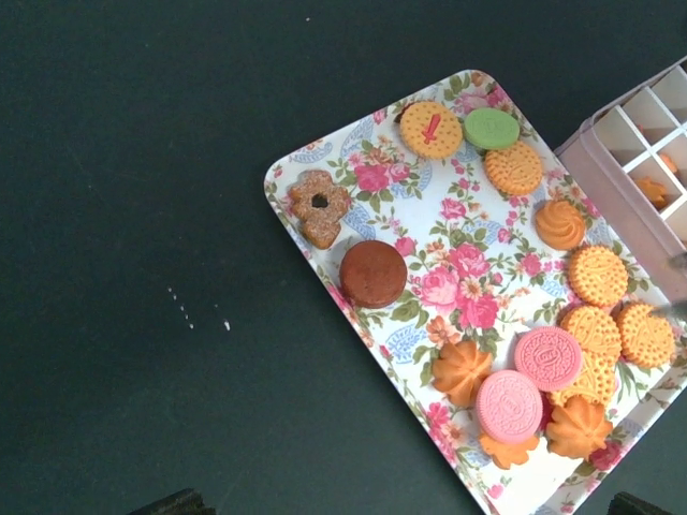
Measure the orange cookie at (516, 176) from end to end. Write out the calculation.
Actual size ≈ 4.0 cm
Endpoints: (506, 147), (523, 194)
Apparent size = √((523 - 506)² + (194 - 147)²) = 50 px
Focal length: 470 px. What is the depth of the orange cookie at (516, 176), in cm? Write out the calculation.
Depth = focal length · actual size / apparent size = 470 · 4.0 / 50 = 37.6 cm
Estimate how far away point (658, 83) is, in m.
0.404
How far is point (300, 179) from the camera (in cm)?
32.7
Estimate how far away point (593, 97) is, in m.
0.427
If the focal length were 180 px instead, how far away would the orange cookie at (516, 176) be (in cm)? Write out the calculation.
Depth = focal length · actual size / apparent size = 180 · 4.0 / 50 = 14.4 cm
